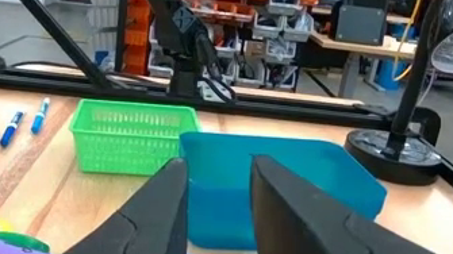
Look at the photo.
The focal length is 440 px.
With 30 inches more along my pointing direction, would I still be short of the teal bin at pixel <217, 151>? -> No.
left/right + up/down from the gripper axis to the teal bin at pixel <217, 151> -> Right: 1.5 inches; down: 6.9 inches.
